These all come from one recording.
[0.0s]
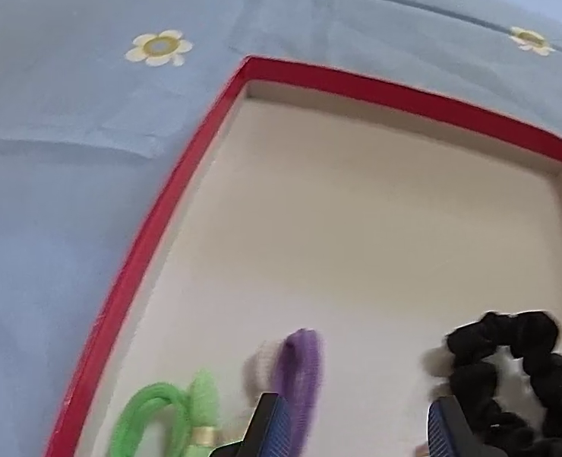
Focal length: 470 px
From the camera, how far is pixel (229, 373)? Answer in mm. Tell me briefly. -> Its depth is about 172 mm.
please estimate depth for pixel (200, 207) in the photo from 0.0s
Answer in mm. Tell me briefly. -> It's about 223 mm away.
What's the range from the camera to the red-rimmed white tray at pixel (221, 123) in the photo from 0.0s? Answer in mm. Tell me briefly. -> Roughly 246 mm.
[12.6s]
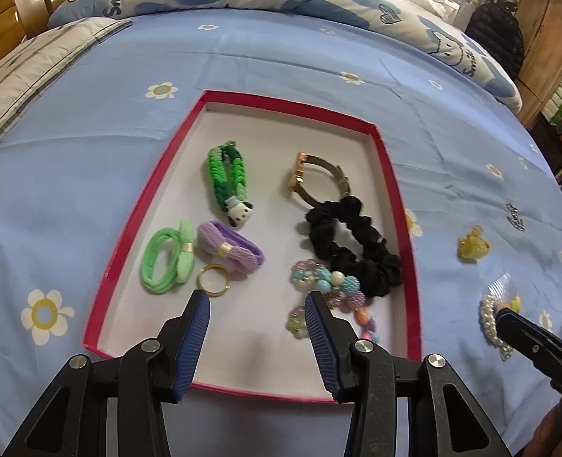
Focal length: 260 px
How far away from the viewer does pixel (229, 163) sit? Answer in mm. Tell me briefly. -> Approximately 230 mm.
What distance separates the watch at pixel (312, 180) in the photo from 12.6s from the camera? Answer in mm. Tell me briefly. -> The depth is 245 mm.
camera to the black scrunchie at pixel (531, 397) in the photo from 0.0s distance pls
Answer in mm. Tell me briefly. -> Around 166 mm.
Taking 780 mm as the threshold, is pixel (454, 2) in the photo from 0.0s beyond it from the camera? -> No.
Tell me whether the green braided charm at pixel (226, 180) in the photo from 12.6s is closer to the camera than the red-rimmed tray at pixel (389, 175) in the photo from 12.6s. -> Yes.
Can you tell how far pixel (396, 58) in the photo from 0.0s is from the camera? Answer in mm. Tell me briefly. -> About 318 mm from the camera.
